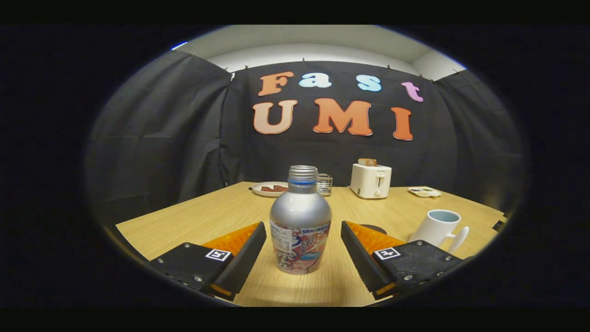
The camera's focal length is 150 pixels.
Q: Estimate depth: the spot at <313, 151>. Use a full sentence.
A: The camera depth at the spot at <313, 151> is 94 centimetres.
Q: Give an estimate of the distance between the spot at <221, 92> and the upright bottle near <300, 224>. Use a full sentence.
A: The spot at <221, 92> and the upright bottle near <300, 224> sit about 131 centimetres from each other.
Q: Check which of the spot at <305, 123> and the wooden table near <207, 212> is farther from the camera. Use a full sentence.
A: Seen from the camera, of the spot at <305, 123> and the wooden table near <207, 212> the further one is the spot at <305, 123>.
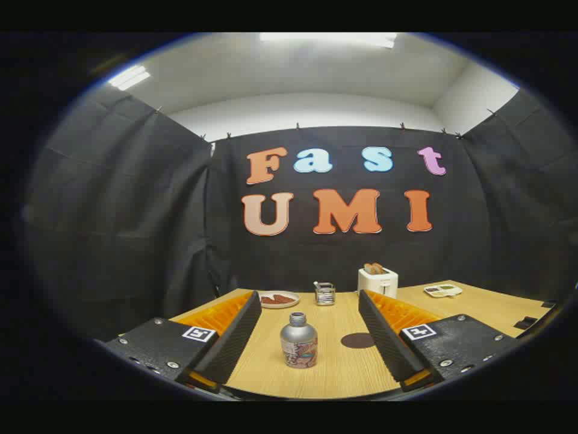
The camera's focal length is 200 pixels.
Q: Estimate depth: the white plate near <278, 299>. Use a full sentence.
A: The camera depth at the white plate near <278, 299> is 87 centimetres.
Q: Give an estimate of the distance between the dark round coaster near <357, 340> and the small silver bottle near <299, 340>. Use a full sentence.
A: The dark round coaster near <357, 340> and the small silver bottle near <299, 340> sit about 25 centimetres from each other.
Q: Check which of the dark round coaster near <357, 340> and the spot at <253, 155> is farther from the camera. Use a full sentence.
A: Seen from the camera, of the dark round coaster near <357, 340> and the spot at <253, 155> the further one is the spot at <253, 155>.
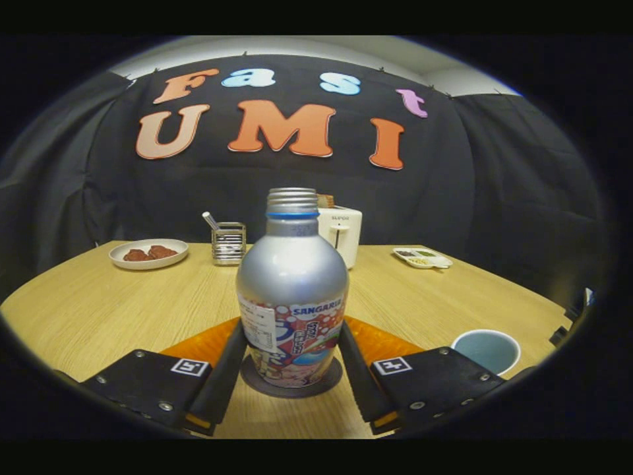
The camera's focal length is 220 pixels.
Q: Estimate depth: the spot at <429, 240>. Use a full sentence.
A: The camera depth at the spot at <429, 240> is 91 centimetres.
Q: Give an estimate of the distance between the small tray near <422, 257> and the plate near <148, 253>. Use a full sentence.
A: The small tray near <422, 257> and the plate near <148, 253> sit about 77 centimetres from each other.
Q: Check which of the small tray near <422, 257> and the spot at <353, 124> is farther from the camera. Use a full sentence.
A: Seen from the camera, of the small tray near <422, 257> and the spot at <353, 124> the further one is the spot at <353, 124>.
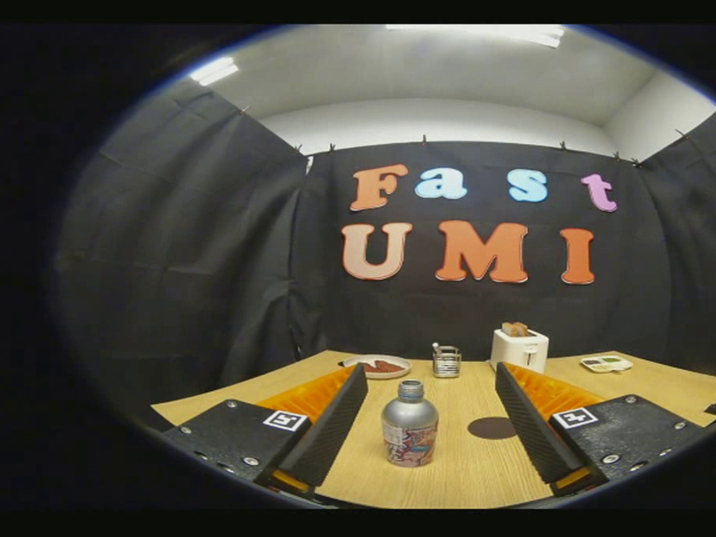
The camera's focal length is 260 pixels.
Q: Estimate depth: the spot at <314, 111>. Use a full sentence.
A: The camera depth at the spot at <314, 111> is 183 centimetres.
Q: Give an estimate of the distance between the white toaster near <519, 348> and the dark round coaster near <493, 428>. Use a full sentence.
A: The white toaster near <519, 348> and the dark round coaster near <493, 428> sit about 27 centimetres from each other.
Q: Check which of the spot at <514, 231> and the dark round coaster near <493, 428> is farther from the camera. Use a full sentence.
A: Seen from the camera, of the spot at <514, 231> and the dark round coaster near <493, 428> the further one is the spot at <514, 231>.
